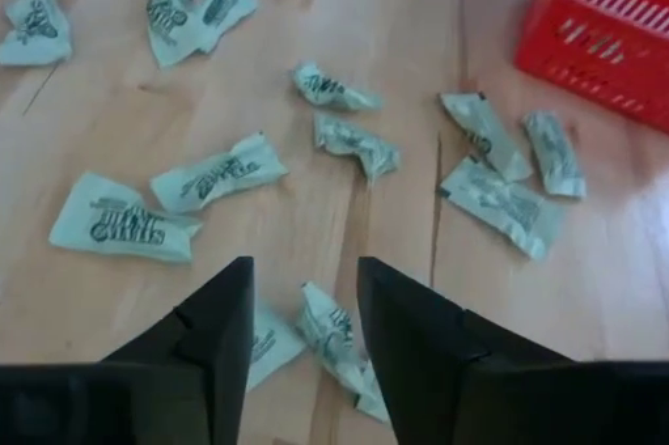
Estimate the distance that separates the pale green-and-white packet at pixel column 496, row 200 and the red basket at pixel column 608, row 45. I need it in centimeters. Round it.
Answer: approximately 11 cm
